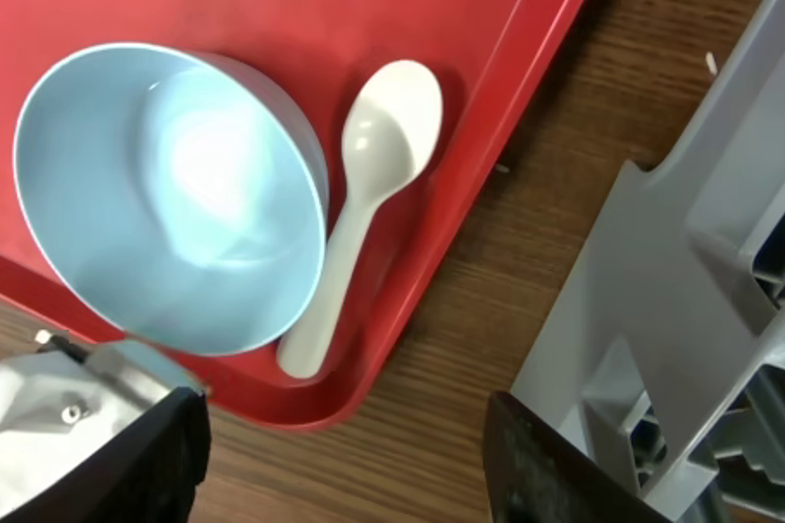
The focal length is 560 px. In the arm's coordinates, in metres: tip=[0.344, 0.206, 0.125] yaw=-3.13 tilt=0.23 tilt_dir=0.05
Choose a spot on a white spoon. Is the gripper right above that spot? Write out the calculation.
White spoon: pixel (392, 123)
Spot straight below the gripper: (418, 170)
Error right in the picture ≈ -0.010 m
Error up in the picture ≈ 0.017 m
Picture right, in the arm's axes = (cos(yaw), sin(yaw)) = (cos(-3.13), sin(-3.13)) = (-1.000, -0.012)
Picture up, in the arm's axes = (-sin(yaw), cos(yaw)) = (0.012, -1.000)
Move = error right * picture right + error up * picture up = -0.010 * (-1.000, -0.012) + 0.017 * (0.012, -1.000) = (0.010, -0.017) m
New position = tip + move = (0.344, 0.206) + (0.010, -0.017) = (0.354, 0.189) m
Length of the move = sqrt(0.010^2 + (-0.017)^2) = 0.01972 m
Lined up (within 0.02 m)? 0.01972 < 0.02, so yes
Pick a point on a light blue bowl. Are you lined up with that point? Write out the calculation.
Light blue bowl: pixel (175, 183)
Spot straight below the gripper: (418, 170)
Error right in the picture ≈ -0.103 m
Error up in the picture ≈ -0.019 m
Picture right, in the arm's axes = (cos(yaw), sin(yaw)) = (cos(-3.13), sin(-3.13)) = (-1.000, -0.012)
Picture up, in the arm's axes = (-sin(yaw), cos(yaw)) = (0.012, -1.000)
Move = error right * picture right + error up * picture up = -0.103 * (-1.000, -0.012) + (-0.019) * (0.012, -1.000) = (0.103, 0.020) m
New position = tip + move = (0.344, 0.206) + (0.103, 0.020) = (0.447, 0.226) m
Length of the move = sqrt(0.103^2 + 0.020^2) = 0.105 m
Lined up (within 0.02 m)? 0.105 >= 0.02, so no
